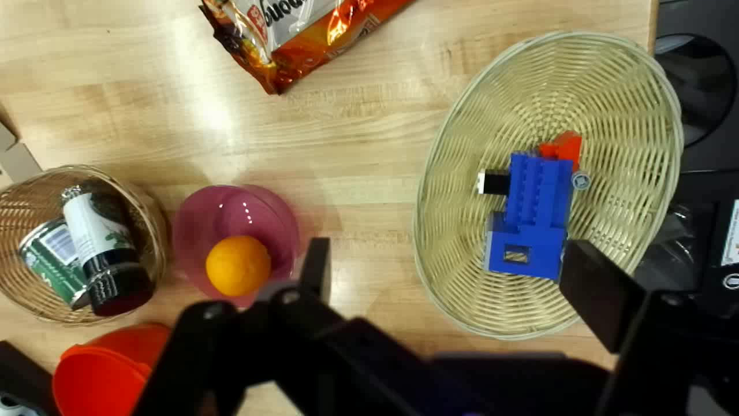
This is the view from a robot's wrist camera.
Give the 3D distance separating the packet located at <323, 35> and the pale basket located at <455, 173>.
Answer: 14.3 cm
Give the 3D distance separating the surface at <111, 63> and the surface at <427, 110>.
Answer: 30.1 cm
Give the 3D distance separating the surface at <252, 67> and the surface at <380, 53>.
Answer: 10.3 cm
Give the 3D distance separating the surface at <593, 314> and the surface at <481, 132>.
Answer: 20.7 cm
camera distance: the pale basket located at <455, 173> less than the surface at <111, 63>?
Answer: yes
Which has the larger distance to the camera, the surface at <427, 110> or the surface at <567, 68>?
Answer: the surface at <427, 110>
